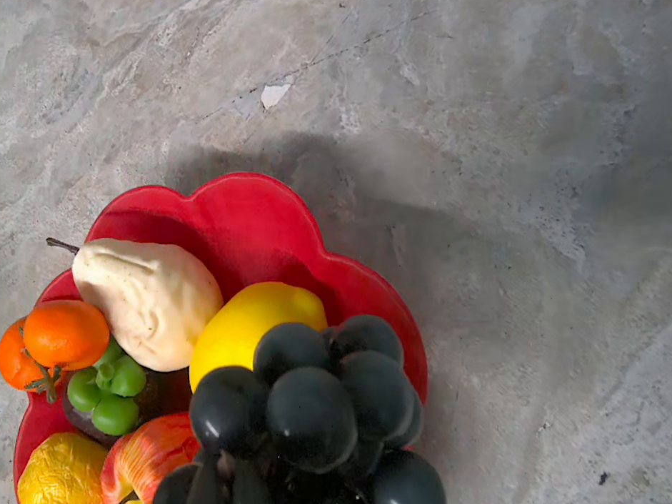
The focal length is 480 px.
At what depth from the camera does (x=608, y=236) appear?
0.260 m

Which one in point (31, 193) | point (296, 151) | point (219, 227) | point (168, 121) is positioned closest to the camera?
point (219, 227)

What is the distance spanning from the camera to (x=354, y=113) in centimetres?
29.7

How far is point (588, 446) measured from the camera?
0.834ft

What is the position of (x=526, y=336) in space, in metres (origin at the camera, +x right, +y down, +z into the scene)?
(0.087, 0.037, 0.264)

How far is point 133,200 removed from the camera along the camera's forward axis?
0.897 ft

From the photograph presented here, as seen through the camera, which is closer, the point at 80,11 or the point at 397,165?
the point at 397,165

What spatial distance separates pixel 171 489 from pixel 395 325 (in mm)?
135

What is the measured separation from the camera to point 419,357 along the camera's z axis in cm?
22.3

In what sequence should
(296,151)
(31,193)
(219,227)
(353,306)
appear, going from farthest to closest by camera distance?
1. (31,193)
2. (296,151)
3. (219,227)
4. (353,306)

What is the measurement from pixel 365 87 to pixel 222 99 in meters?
0.098

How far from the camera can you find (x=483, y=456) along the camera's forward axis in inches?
10.37

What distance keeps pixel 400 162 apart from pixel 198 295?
13.4 centimetres

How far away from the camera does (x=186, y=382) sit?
296 millimetres

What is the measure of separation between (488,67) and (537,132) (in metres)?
0.042

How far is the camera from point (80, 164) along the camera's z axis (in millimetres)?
351

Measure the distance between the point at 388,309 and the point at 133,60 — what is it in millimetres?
271

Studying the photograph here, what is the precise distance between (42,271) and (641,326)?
378mm

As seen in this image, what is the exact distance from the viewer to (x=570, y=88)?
0.271 metres

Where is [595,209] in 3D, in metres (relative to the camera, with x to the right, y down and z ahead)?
(0.118, -0.021, 0.263)

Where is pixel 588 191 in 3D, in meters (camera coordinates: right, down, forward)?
(0.116, -0.029, 0.264)

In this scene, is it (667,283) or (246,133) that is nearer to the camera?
(667,283)

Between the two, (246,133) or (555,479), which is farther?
(246,133)
